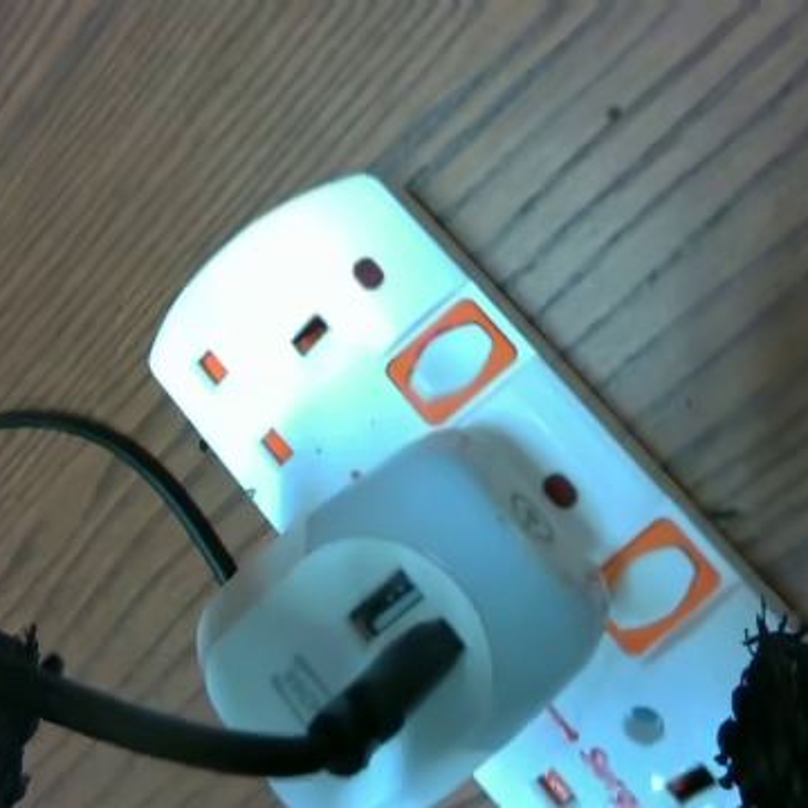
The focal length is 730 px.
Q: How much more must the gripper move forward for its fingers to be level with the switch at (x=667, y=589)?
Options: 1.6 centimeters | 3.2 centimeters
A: 3.2 centimeters
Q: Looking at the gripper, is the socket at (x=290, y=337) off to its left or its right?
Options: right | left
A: left
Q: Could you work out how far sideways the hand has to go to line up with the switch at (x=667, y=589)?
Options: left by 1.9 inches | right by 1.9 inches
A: right by 1.9 inches
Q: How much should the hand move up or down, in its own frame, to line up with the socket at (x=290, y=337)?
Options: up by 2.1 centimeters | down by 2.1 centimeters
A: up by 2.1 centimeters
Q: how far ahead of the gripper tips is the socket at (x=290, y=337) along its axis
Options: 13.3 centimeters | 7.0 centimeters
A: 7.0 centimeters
